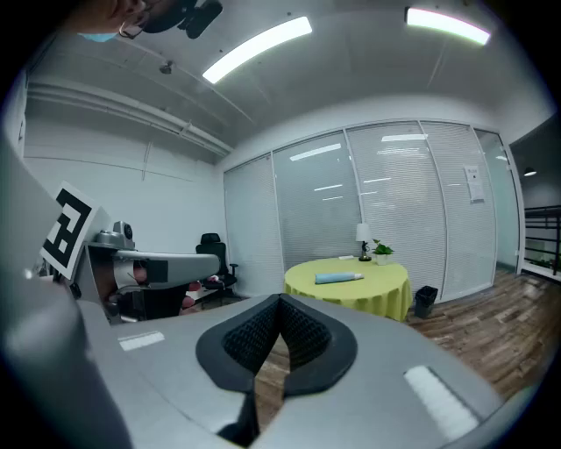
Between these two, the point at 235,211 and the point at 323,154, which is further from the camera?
the point at 235,211

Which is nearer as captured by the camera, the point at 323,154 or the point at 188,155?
the point at 323,154

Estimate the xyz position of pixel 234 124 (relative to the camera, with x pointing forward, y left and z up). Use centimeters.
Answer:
(227.6, 95.4, 209.9)

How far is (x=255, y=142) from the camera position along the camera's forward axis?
6.691ft

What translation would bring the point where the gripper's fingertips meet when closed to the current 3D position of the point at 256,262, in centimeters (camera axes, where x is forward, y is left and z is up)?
(193.8, 37.7, -54.0)

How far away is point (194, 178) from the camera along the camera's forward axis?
2.068 meters

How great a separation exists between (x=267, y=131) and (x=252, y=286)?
2601 mm

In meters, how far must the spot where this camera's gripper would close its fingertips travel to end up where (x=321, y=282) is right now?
0.803

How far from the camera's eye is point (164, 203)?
161.6 cm

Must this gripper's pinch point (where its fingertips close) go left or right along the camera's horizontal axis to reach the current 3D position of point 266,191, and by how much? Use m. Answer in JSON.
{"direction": "left", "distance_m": 0.212}

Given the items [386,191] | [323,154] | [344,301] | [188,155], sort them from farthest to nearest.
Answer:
[188,155] > [323,154] > [386,191] > [344,301]

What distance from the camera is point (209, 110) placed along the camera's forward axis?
5.405ft

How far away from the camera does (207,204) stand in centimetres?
224.9

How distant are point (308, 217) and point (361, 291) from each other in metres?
1.182

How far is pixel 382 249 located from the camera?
3.096 ft

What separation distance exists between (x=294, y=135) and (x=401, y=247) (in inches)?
80.30

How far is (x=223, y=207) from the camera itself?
2339 mm

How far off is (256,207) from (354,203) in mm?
1384

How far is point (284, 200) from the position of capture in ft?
5.999

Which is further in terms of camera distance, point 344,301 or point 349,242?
point 349,242

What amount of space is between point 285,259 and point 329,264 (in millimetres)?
713

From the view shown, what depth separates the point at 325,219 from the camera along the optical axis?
5.216 ft

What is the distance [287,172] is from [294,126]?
0.756 m

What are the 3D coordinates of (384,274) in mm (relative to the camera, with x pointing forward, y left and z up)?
(761, -728, -342)

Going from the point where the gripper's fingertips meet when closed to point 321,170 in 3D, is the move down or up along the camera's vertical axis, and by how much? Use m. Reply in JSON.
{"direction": "up", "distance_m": 0.761}

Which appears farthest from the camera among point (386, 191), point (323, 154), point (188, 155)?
point (188, 155)

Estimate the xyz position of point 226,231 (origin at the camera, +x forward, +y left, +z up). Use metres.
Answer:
(2.310, 0.981, -0.105)
